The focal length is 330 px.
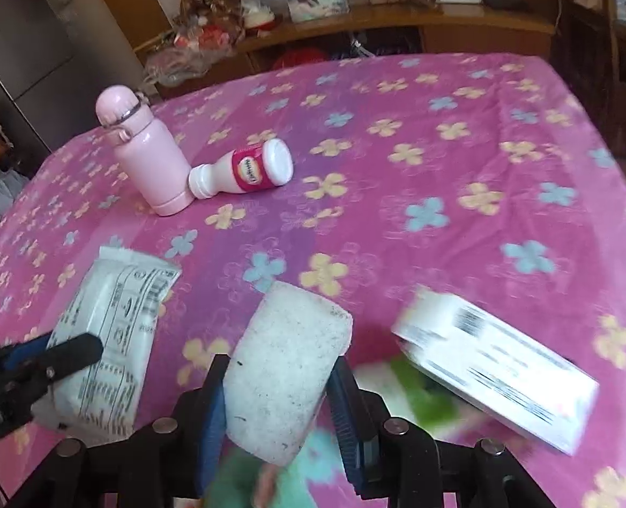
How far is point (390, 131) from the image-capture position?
363 mm

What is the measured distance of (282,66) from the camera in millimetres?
1258

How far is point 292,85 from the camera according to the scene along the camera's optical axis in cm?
54.1

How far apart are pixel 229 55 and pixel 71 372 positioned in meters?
1.40

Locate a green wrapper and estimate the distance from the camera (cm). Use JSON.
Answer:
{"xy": [415, 391], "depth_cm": 16.5}

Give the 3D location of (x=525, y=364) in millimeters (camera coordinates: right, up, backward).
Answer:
(112, -54, -138)

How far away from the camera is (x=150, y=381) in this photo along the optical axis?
0.751 ft

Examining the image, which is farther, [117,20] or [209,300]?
[117,20]

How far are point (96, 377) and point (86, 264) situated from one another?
0.30m

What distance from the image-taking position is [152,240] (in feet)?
1.15

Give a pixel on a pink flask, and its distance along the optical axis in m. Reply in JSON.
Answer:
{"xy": [144, 150], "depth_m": 0.305}

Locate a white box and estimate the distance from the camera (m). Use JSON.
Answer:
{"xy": [496, 369], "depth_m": 0.139}

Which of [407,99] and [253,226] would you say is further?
[407,99]

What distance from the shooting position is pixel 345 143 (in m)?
0.37

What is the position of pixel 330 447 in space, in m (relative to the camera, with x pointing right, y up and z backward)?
(0.013, -0.114, -0.172)

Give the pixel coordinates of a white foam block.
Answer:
[286, 369]

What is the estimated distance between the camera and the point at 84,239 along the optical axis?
0.41 m

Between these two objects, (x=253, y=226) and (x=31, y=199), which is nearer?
(x=253, y=226)

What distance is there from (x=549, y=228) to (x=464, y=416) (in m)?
0.18

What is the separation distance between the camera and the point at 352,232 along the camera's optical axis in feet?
0.91

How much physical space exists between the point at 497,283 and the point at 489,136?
200mm

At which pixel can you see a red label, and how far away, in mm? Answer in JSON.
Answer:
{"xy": [244, 171], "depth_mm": 316}
